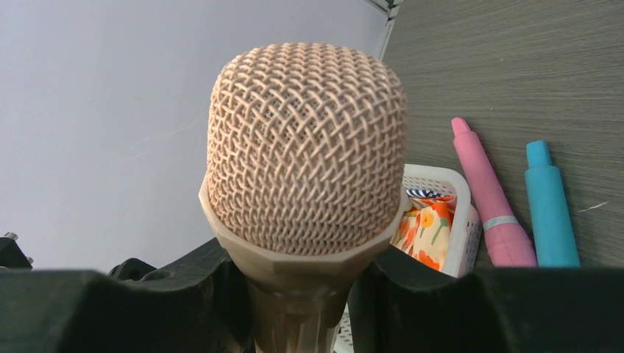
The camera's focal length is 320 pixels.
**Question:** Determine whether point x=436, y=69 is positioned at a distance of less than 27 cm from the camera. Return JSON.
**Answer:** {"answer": false}

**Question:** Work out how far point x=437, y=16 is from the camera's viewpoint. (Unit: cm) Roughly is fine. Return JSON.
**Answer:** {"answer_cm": 57}

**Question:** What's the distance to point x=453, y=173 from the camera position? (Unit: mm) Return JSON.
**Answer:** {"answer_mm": 345}

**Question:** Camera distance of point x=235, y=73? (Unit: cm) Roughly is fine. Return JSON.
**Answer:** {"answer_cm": 7}

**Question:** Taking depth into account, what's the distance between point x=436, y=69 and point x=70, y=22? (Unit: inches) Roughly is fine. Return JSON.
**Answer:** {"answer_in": 23}

